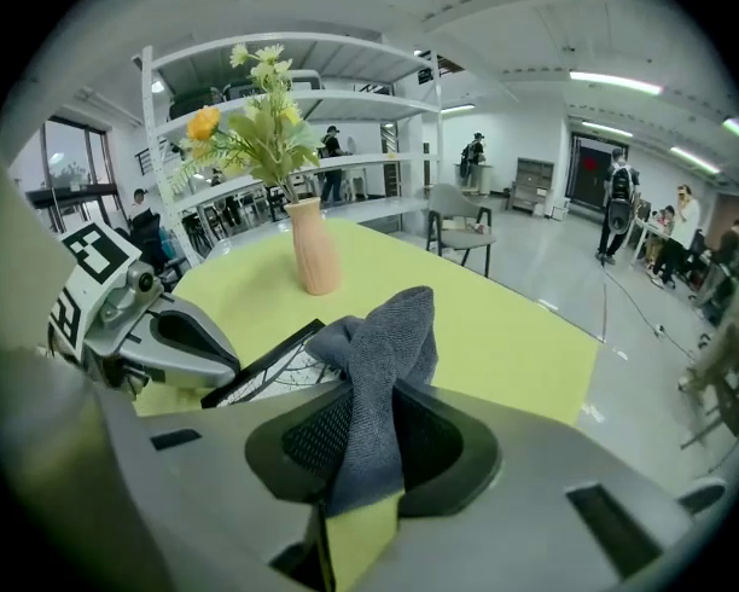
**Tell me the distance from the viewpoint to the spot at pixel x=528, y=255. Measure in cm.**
Roughly 180.6 centimeters

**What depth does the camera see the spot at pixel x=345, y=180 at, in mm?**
Roughly 4056 millimeters

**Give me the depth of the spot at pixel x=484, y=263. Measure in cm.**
Roughly 171.5 centimeters

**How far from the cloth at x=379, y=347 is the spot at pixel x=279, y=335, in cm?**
Roughly 16.1 centimeters

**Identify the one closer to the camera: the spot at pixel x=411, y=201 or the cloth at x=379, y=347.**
The cloth at x=379, y=347

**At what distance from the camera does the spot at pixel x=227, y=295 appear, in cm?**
Roughly 30.5 centimeters

